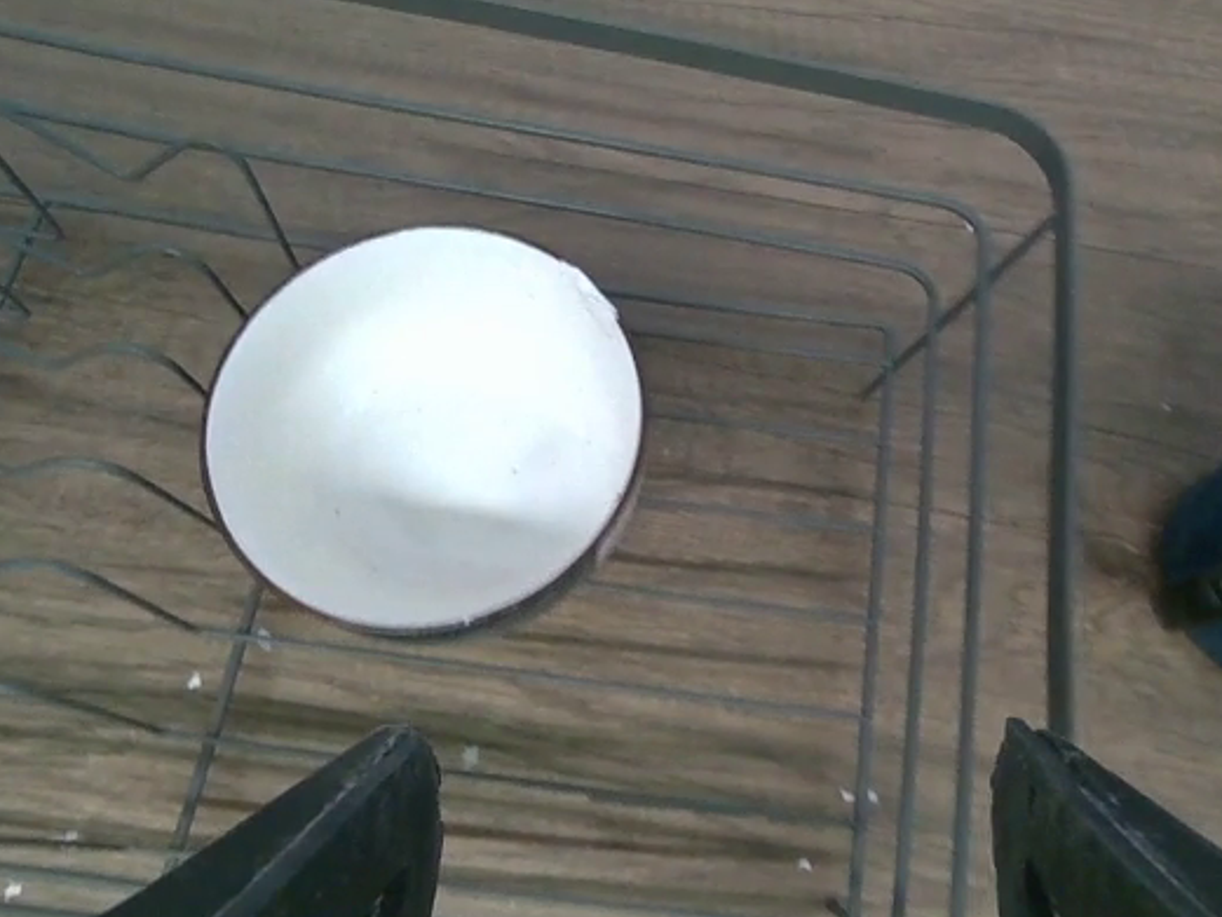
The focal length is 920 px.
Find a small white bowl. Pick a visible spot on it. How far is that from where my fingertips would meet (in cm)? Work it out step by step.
Where the fingertips would meet: pixel (719, 785), depth: about 9.5 cm
Small white bowl: pixel (423, 420), depth: about 26.5 cm
Ahead = object depth - fingertip depth = 26.5 - 9.5 = 17.0 cm
Right of the fingertips: about -8.3 cm
Down from the fingertips: about -4.4 cm
Straight-line distance = sqrt(ahead^2 + right^2 + down^2) = sqrt(17.0^2 + (-8.3)^2 + (-4.4)^2) = 19.4 cm
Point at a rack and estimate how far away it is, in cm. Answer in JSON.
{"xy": [127, 231], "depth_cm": 33.0}
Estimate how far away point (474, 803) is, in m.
0.28
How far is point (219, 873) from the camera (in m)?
0.06
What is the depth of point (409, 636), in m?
0.22
